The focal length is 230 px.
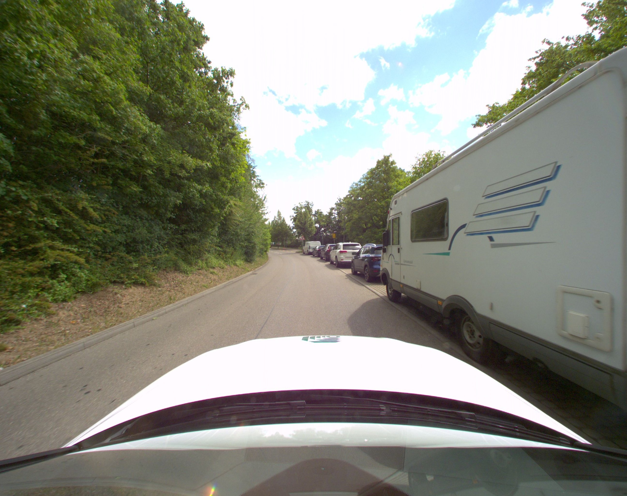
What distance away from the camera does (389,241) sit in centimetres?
622

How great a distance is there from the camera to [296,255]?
34718 millimetres

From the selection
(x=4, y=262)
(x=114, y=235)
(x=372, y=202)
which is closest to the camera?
(x=4, y=262)

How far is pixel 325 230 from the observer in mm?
60636

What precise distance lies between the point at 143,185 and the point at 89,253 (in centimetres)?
263

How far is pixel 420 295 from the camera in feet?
13.8

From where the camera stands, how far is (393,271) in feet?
18.5

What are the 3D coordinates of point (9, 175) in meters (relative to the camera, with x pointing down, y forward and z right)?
(-1.18, 3.94, -5.19)

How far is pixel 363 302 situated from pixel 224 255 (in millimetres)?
10043

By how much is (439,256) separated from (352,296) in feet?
12.8

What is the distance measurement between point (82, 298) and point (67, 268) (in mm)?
654

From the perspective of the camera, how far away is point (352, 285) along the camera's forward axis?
9.06 metres

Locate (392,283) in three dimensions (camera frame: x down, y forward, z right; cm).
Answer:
(90, 572, 183)

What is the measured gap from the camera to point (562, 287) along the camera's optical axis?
1.80m

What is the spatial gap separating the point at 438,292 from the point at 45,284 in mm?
7053

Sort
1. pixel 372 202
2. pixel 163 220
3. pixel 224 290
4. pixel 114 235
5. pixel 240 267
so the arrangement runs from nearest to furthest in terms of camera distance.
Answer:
pixel 114 235
pixel 163 220
pixel 224 290
pixel 240 267
pixel 372 202

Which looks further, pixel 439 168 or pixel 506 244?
pixel 439 168

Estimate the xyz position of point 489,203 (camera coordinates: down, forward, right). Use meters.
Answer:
(-0.47, 2.58, 1.89)

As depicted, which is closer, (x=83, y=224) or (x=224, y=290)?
(x=83, y=224)

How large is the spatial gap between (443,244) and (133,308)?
652cm

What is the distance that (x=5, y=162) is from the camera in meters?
3.70

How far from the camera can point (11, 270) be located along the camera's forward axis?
3.79 metres

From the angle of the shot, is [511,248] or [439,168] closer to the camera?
[511,248]
